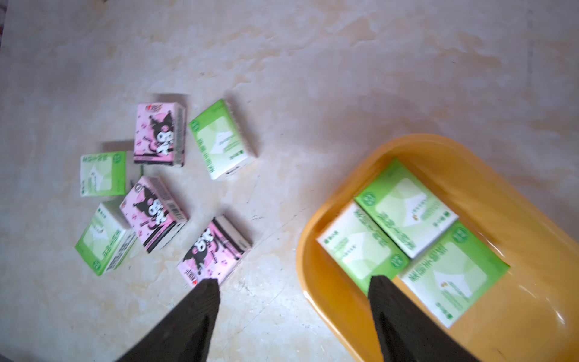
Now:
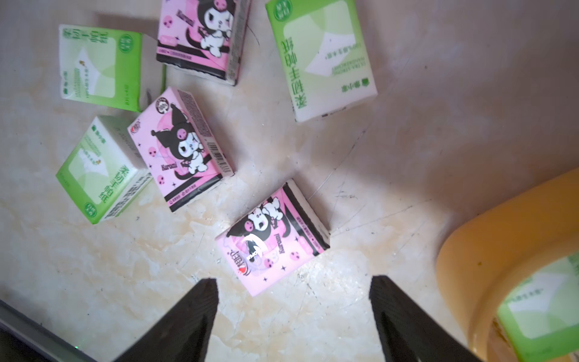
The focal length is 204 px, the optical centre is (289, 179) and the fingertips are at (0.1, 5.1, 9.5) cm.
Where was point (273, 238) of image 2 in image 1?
[209, 254]
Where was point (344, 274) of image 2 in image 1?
[268, 273]
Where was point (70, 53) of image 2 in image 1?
[86, 169]
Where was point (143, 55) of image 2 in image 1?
[127, 162]
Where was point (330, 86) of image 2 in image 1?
[224, 158]
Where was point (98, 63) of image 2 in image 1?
[102, 172]
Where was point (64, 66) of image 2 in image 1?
[82, 178]
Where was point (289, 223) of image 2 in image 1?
[217, 241]
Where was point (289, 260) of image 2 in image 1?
[221, 267]
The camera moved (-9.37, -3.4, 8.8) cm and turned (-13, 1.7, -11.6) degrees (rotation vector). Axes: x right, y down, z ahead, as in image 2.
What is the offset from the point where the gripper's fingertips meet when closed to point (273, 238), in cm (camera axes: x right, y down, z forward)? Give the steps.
Same point in image 1: (209, 254)
Lens distortion: small
Corrected for the turn = (209, 254) rotated by (13, -1.7, 11.6) degrees = (197, 188)
Parallax in x = 197 - 273 = -76 px
Pixels from centre = 197 - 289 = -92 px
Depth = (focal length × move right - pixels from centre × move ahead) / parallax = (204 × (-9.37) - (-92) × 8.8) / (-76) = (-1911.48 - (-809.6)) / (-76) = -1101.88 / (-76) = 14.5 cm
Right of the camera ≈ -1.2 cm
Down from the camera ≈ 4.0 cm
Offset = (right, down, depth) - fingertips = (-1.2, 4.0, 14.5) - (0.1, 5.1, 9.5) = (-1.3, -1.1, 5.0) cm
Between the fingers? no
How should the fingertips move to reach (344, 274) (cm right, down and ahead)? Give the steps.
Same point in image 1: (268, 273)
Lens distortion: small
Corrected for the turn = (268, 273) rotated by (13, -1.7, 11.6) degrees = (251, 216)
Parallax in x = 251 - 344 = -93 px
Pixels from centre = 251 - 289 = -38 px
Depth = (focal length × move right - pixels from centre × move ahead) / parallax = (204 × (-9.37) - (-38) × 8.8) / (-93) = (-1911.48 - (-334.4)) / (-93) = -1577.08 / (-93) = 17.0 cm
Right of the camera ≈ 4.6 cm
Down from the camera ≈ 7.4 cm
Offset = (right, down, depth) - fingertips = (4.6, 7.4, 17.0) - (0.1, 5.1, 9.5) = (4.5, 2.3, 7.5) cm
Between the fingers? no
